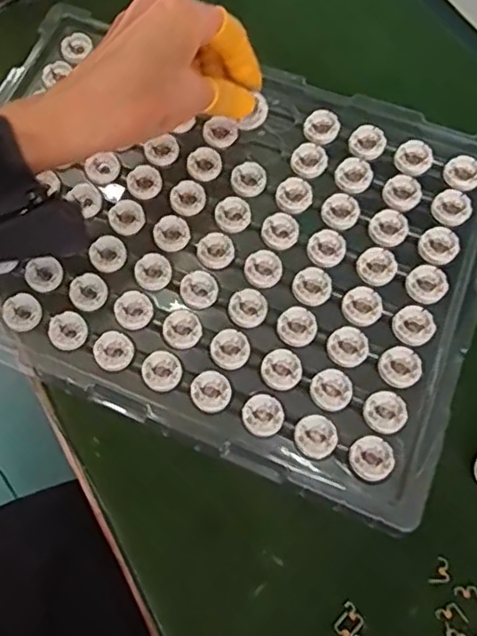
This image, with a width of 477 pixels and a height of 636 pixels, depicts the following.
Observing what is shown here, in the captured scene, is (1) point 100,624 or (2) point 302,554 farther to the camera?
(1) point 100,624

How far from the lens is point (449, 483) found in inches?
14.54

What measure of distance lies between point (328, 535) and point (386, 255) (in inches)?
6.63

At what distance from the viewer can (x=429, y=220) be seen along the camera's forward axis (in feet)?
1.367

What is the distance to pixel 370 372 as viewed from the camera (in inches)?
15.12

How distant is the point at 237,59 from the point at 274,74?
0.285ft

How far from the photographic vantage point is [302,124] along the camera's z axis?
0.436 m

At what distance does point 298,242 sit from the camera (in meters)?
0.408

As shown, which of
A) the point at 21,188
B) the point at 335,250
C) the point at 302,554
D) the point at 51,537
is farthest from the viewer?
the point at 51,537

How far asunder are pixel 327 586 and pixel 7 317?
0.236 meters

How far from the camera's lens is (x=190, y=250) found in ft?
1.322

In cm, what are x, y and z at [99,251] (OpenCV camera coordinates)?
(-8.8, -4.2, 39.8)

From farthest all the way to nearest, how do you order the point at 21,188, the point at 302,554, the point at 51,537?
the point at 51,537 → the point at 302,554 → the point at 21,188

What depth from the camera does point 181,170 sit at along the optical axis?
0.420m

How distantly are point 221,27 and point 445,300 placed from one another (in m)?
0.207

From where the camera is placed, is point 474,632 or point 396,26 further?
point 396,26

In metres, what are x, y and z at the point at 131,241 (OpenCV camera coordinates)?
(-0.069, -0.050, 0.403)

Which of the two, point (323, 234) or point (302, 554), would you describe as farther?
point (323, 234)

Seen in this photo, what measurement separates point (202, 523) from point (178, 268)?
0.491 feet

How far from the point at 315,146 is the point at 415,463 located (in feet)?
0.683

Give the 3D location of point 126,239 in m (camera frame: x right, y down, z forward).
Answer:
(-0.072, -0.051, 0.403)

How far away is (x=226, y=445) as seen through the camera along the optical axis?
14.52 inches

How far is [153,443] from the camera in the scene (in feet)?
1.219
